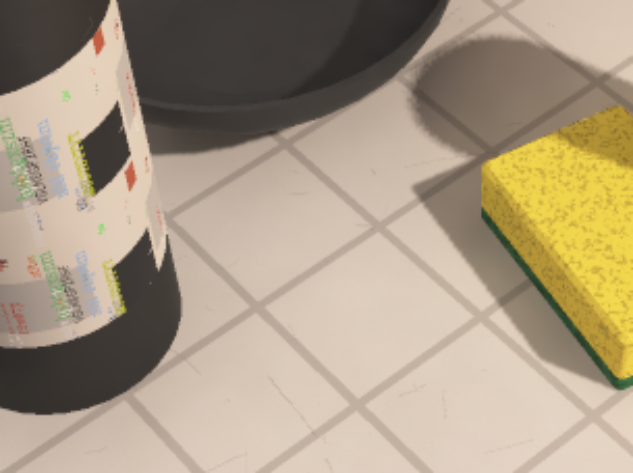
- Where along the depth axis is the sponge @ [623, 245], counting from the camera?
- 58.9 centimeters
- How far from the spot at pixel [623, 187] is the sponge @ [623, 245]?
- 2.8 centimeters
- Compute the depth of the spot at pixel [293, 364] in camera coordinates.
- 60.5 centimeters
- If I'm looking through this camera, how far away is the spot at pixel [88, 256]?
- 54.5 centimeters
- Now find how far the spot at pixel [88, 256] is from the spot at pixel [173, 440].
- 8.1 centimeters
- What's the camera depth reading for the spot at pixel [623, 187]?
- 60.7 centimeters
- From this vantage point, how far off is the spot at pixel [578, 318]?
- 59.1 centimeters
